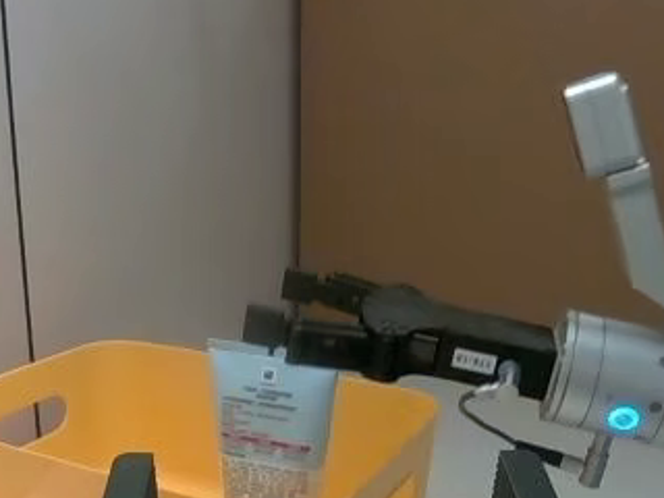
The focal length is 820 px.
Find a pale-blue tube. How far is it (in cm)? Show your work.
Position in the image: (272, 428)
Opposite edges: (217, 423), (331, 434)
Size in pixels = √((331 − 217)² + (434 − 423)²) = 115 px
Real size ≈ 6.5 cm
Distance = focal length × real size ÷ size in pixels = 820 × 6.5 ÷ 115 = 46.3 cm
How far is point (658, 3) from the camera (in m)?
0.754
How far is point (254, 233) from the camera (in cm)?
92.9
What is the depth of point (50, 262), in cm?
63.9
